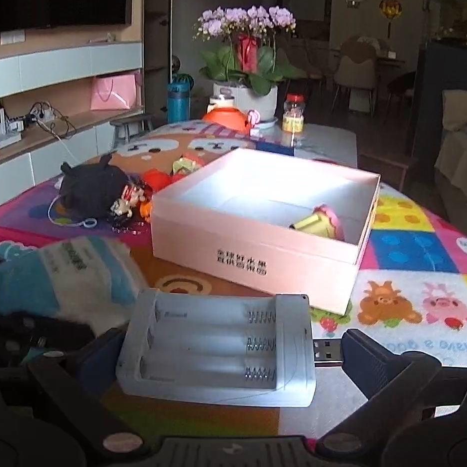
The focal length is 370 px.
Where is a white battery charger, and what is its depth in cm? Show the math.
Pixel: (217, 347)
Edges: (122, 346), (313, 351)
Size in pixels = √((313 - 122)² + (351 - 346)²) = 191 px
Actual size ≈ 6.2 cm
Depth = focal length × actual size / size in pixels = 370 × 6.2 / 191 = 12.0 cm
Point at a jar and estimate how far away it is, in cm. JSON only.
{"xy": [293, 114], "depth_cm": 135.0}
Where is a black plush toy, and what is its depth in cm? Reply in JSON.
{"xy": [92, 192], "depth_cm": 41.5}
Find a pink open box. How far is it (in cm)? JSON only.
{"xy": [263, 232], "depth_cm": 30.8}
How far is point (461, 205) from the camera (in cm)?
132.4
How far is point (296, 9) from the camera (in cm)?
510.5
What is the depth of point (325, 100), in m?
4.242
